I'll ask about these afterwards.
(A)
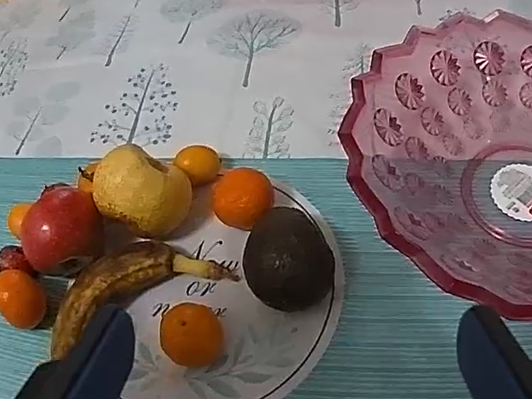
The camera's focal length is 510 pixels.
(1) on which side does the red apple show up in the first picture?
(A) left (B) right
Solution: A
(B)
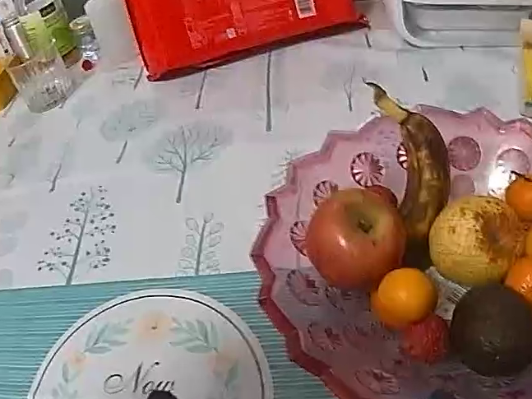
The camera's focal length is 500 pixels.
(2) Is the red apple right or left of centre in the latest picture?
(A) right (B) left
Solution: A
